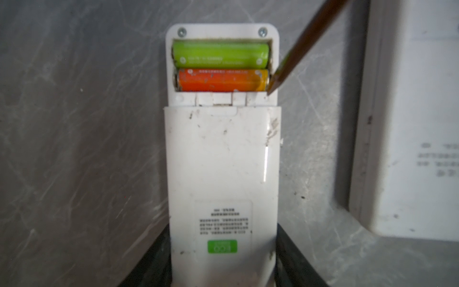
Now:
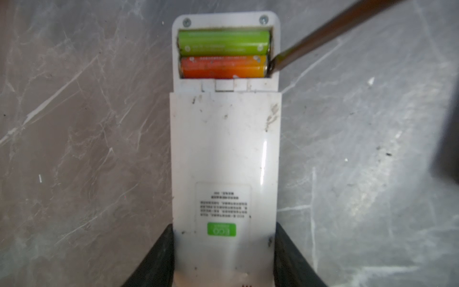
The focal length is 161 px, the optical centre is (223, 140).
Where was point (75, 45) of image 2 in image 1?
out of view
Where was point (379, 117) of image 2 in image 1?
[291, 169]
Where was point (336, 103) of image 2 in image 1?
hidden
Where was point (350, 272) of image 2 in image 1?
out of view
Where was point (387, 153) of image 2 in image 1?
[301, 197]
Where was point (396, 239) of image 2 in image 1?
[319, 262]
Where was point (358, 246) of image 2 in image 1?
hidden
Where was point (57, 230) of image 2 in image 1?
out of view
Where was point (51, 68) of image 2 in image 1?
out of view
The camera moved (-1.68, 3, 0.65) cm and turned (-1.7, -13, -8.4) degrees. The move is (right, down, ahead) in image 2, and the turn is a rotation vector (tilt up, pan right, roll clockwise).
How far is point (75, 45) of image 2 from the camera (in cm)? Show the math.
In image 1: out of view, so can't triangulate
Estimated depth ≈ 13.5 cm
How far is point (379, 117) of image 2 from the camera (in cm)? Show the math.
In image 1: (291, 169)
Lens distortion: small
Corrected for the turn = (291, 169) rotated by (1.7, 13, 8.4) degrees = (333, 181)
Parallax in y = 181 - 117 = 64 px
Pixels from centre = 181 - 140 = 41 px
Depth = (focal length × move down - pixels from centre × move ahead) / parallax = (161 × 3 - 41 × 0.65) / 64 = (483 - 26.65) / 64 = 456.35 / 64 = 7.1 cm
